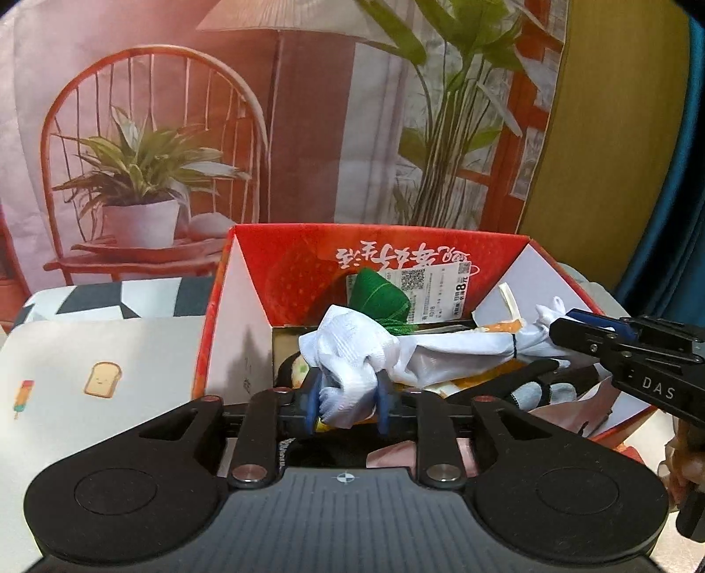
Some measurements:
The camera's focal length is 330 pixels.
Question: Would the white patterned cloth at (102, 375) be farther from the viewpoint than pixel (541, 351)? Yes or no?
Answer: Yes

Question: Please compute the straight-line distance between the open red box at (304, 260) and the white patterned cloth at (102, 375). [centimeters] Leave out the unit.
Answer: 24.3

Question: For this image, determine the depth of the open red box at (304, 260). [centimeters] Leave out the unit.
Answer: 28.8

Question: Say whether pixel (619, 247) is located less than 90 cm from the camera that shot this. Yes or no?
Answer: Yes

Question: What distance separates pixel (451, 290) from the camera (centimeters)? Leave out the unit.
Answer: 33.5

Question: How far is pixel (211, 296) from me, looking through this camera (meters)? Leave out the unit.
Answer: 0.192

